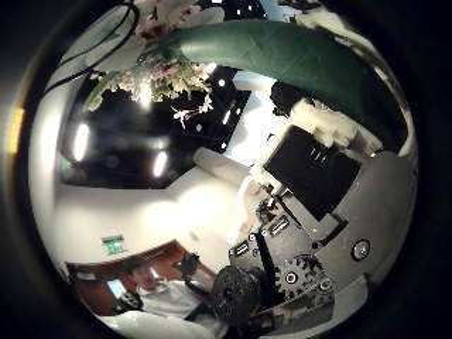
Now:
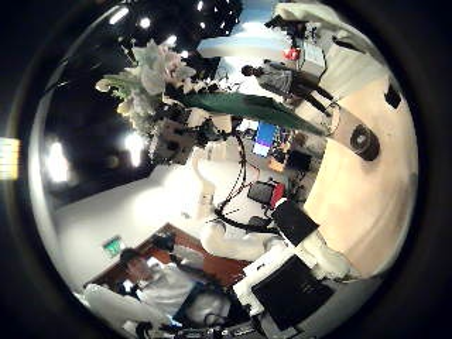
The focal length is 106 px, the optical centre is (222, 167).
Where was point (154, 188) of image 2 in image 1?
[168, 201]
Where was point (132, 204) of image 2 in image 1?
[142, 210]
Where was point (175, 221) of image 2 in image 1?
[182, 239]
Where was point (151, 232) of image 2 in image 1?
[157, 244]
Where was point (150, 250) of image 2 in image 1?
[151, 261]
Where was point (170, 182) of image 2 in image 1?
[185, 200]
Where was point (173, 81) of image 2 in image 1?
moved
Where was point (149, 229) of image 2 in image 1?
[154, 240]
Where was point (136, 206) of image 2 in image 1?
[147, 214]
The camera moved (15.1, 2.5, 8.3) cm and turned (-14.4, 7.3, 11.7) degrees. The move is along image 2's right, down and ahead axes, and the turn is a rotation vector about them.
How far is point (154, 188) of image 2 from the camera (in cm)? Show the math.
In image 1: (168, 201)
Lens distortion: too large to triangulate
Depth ~ 212.6 cm
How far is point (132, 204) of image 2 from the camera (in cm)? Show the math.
In image 1: (142, 210)
Lens distortion: too large to triangulate
Depth ~ 150.1 cm
